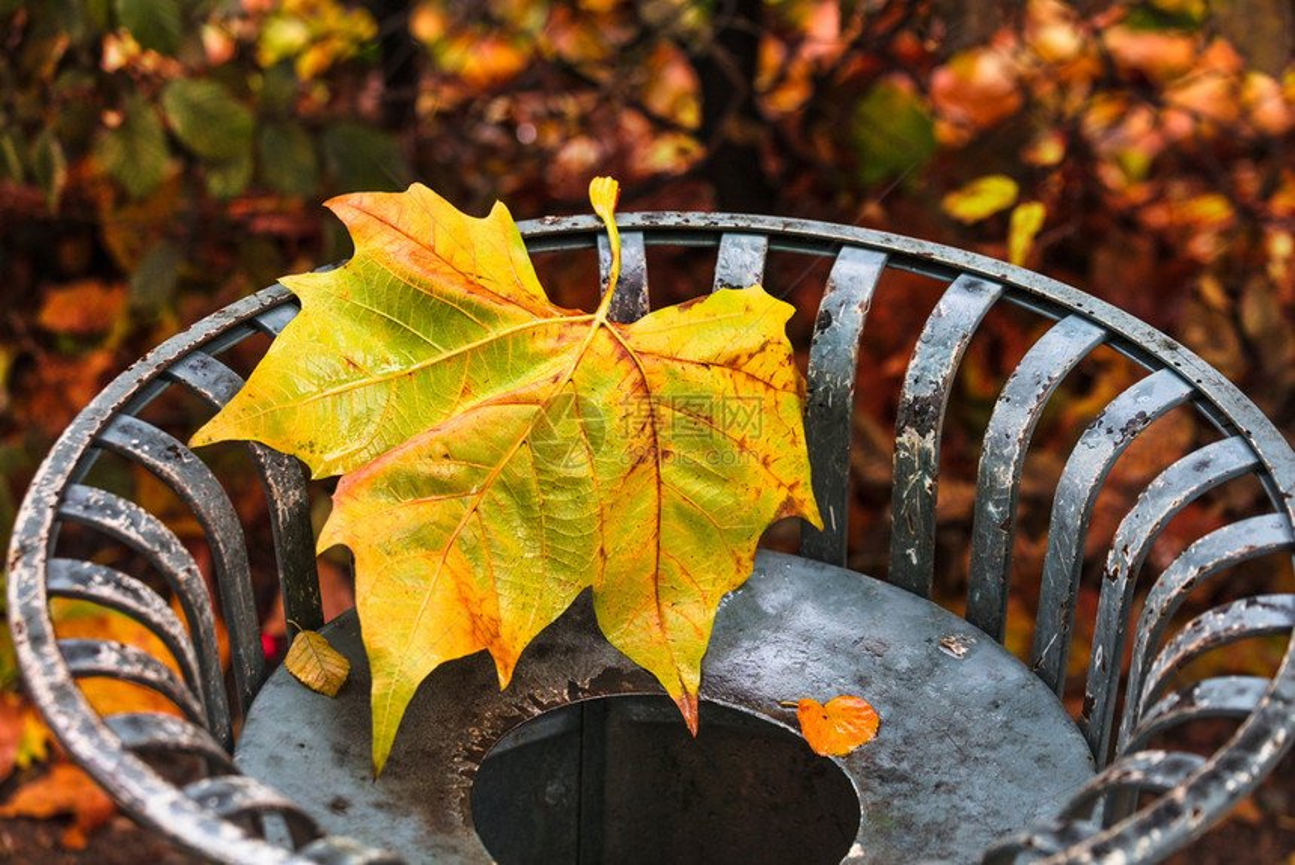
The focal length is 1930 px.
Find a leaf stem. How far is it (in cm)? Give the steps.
Pixel: (606, 211)
Edge pixels: (604, 178), (606, 320)
Size in the image = √((606 − 604)² + (320 − 178)²) = 142 px
Real size ≈ 4.9 cm
Distance from the camera = focal length × real size / size in the image = 1930 × 4.9 / 142 = 66.6 cm
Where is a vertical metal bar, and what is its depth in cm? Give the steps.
Pixel: (1012, 460)
Edge pixels: (970, 620), (1060, 321)
Size in the image = √((1060 − 970)² + (620 − 321)²) = 312 px
Real size ≈ 11.4 cm
Distance from the camera = focal length × real size / size in the image = 1930 × 11.4 / 312 = 70.5 cm
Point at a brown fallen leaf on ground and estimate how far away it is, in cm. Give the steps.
Pixel: (837, 724)
Edge pixels: (797, 719), (878, 724)
Size in the image = √((878 − 797)² + (724 − 719)²) = 81 px
Real size ≈ 2.8 cm
Distance from the camera = focal length × real size / size in the image = 1930 × 2.8 / 81 = 66.7 cm
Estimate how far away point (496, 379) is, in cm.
64.6
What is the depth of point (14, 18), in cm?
91.0
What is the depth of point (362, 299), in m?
0.642
